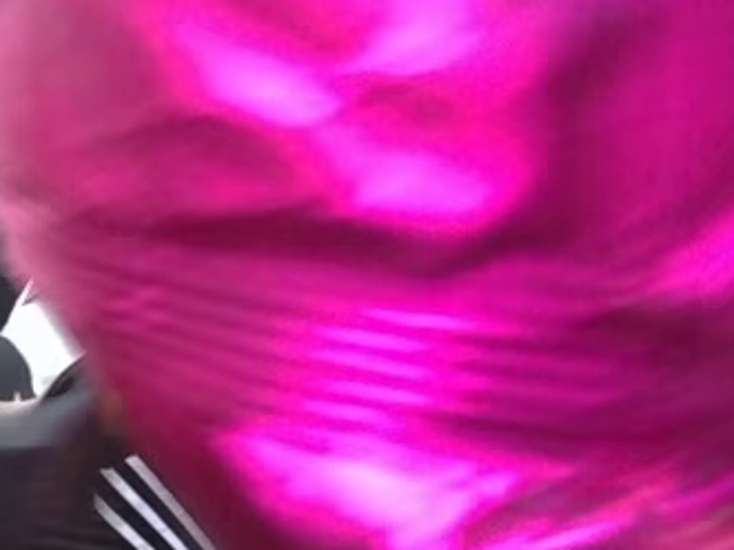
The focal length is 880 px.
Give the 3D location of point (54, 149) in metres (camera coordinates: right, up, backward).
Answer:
(-0.030, 0.012, -0.082)

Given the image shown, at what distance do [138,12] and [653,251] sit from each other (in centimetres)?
4.9

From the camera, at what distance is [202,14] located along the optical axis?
7.8cm

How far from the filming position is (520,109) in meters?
0.074

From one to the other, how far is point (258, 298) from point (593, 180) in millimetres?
30

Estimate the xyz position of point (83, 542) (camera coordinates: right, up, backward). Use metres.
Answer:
(-0.027, -0.026, -0.081)

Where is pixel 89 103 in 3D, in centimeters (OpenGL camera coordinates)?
(-2.6, 1.6, -8.1)

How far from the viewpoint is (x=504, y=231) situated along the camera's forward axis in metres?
0.075

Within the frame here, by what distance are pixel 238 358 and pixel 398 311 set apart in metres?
0.015

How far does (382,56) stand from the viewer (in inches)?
3.02

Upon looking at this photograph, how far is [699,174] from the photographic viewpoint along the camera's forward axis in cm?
7.5

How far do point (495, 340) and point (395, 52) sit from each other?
26 millimetres

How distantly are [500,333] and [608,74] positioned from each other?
2.2 cm

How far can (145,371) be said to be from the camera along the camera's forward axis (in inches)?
3.28

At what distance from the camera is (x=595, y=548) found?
7.6 centimetres

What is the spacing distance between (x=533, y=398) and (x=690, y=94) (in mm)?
27

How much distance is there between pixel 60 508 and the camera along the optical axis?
0.265 feet

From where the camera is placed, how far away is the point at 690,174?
2.95 inches
